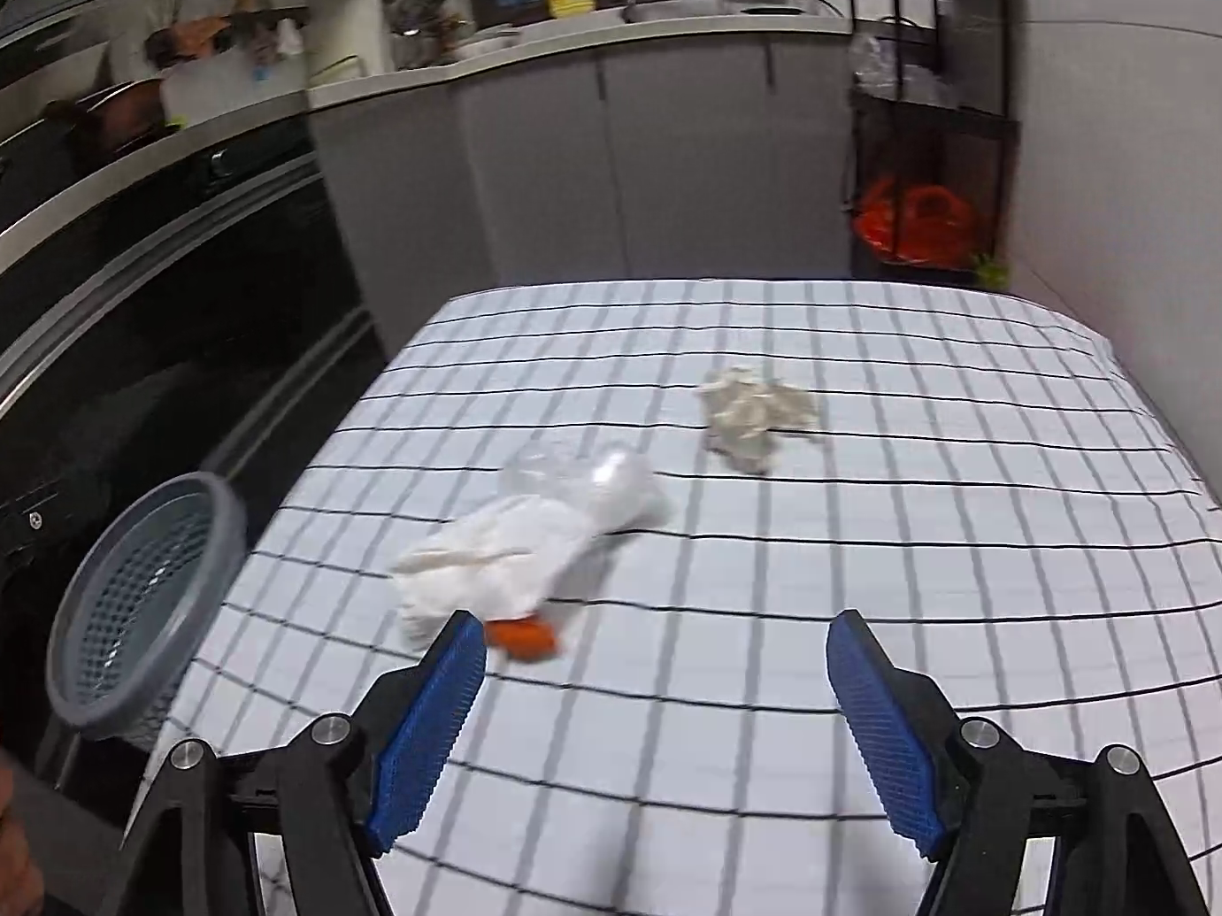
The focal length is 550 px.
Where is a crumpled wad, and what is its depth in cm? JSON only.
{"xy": [756, 415], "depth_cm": 30.5}
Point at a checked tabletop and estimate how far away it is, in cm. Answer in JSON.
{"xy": [919, 561], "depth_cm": 25.7}
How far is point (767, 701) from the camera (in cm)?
21.6
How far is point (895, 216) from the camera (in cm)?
71.6
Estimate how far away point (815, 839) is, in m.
0.169
